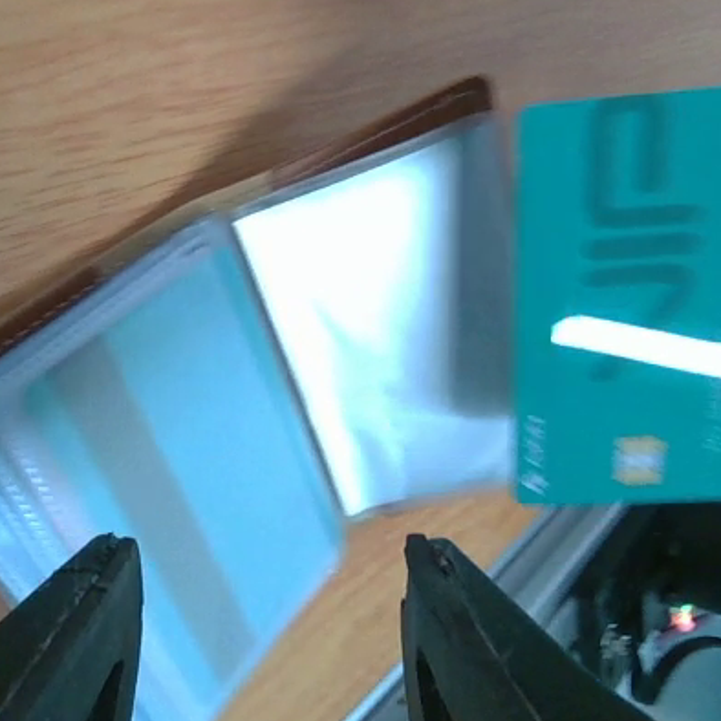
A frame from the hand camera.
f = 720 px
<question>Which way should the camera turn, left or right, for the teal card @ [665, 200] to still be visible after whatever is at the centre of the current view has left the frame?</question>
<answer>right</answer>
<question>Would the teal card @ [665, 200] be left of centre in a horizontally flipped copy of this image?</question>
<answer>yes</answer>
<question>If this photo were rotated 180 degrees, would the card holder @ [149, 405] end up right of centre?</question>
<answer>yes</answer>
